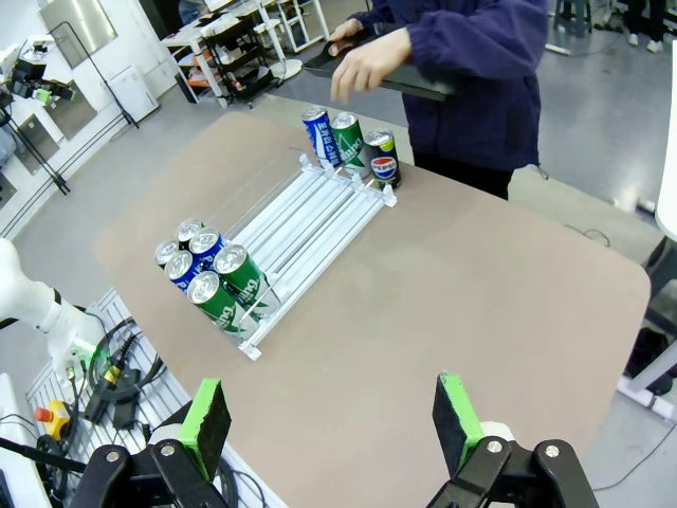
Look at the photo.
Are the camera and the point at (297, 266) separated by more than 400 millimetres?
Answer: yes
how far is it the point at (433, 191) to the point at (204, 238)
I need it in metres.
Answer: about 0.411 metres
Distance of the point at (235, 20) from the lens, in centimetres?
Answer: about 266.8 centimetres
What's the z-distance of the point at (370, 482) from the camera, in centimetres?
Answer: about 43.7 centimetres
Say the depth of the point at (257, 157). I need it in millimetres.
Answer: about 907 millimetres
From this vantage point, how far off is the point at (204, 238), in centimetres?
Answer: about 56.5 centimetres
